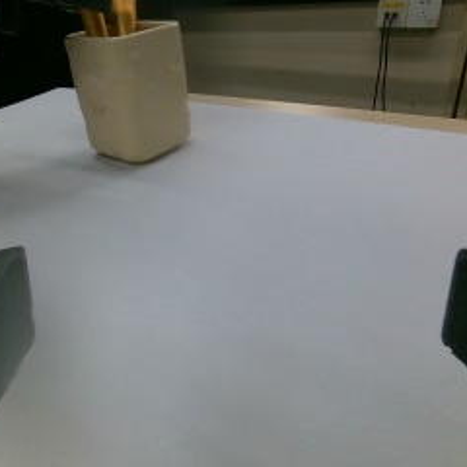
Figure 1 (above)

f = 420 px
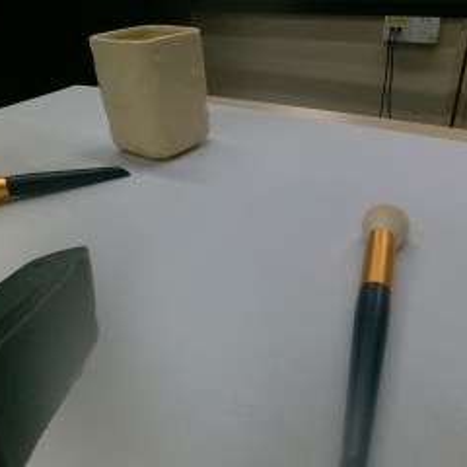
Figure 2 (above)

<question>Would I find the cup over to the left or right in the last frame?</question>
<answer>left</answer>
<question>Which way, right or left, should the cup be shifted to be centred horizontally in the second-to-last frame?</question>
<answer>right</answer>
